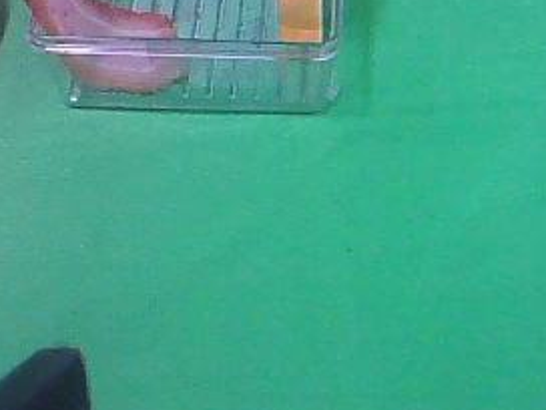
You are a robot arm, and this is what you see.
The 3D distance between the point at (276, 135) and the point at (370, 165) comes to five centimetres.
In this image, the depth of the point at (276, 135) is roughly forty-five centimetres.
The image puts the point at (370, 165) at a depth of forty-four centimetres.
